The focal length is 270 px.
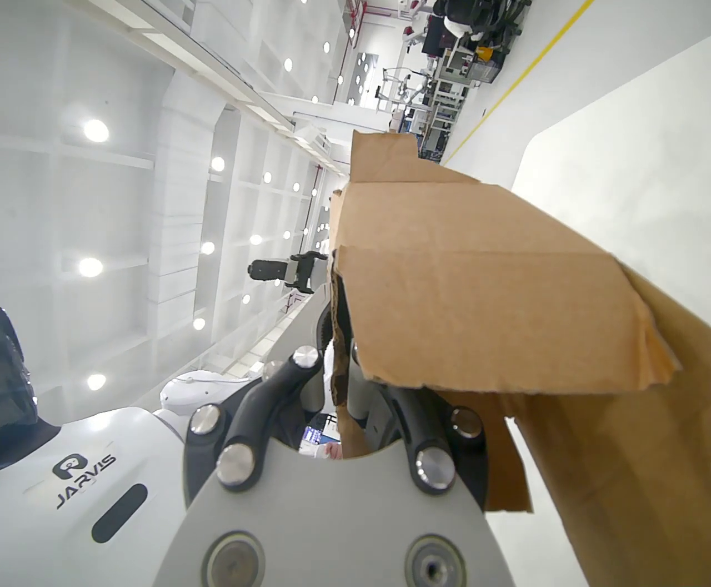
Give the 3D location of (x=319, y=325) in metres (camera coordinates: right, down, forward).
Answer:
(-0.012, 0.016, 0.101)

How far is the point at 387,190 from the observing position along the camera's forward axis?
0.119 m

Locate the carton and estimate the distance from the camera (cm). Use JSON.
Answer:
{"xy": [472, 289], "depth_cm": 7.2}

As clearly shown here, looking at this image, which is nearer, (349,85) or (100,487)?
(100,487)

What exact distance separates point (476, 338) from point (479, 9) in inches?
107.88

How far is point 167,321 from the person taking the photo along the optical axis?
4.018 meters

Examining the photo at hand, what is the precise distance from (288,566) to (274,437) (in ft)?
0.092

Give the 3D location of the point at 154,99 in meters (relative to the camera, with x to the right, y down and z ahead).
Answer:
(-2.564, -2.385, 3.193)

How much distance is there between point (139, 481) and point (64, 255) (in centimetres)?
401.6

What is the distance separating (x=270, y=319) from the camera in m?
6.460

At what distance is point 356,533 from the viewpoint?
0.046 meters

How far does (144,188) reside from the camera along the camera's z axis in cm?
345.8

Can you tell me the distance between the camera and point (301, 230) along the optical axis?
698.2cm

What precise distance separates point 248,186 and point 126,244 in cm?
216.7

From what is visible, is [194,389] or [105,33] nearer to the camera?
[194,389]

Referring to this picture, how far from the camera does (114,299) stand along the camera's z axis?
3.418 metres

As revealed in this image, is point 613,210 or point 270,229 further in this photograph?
point 270,229

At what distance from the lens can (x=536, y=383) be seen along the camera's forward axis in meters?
0.060
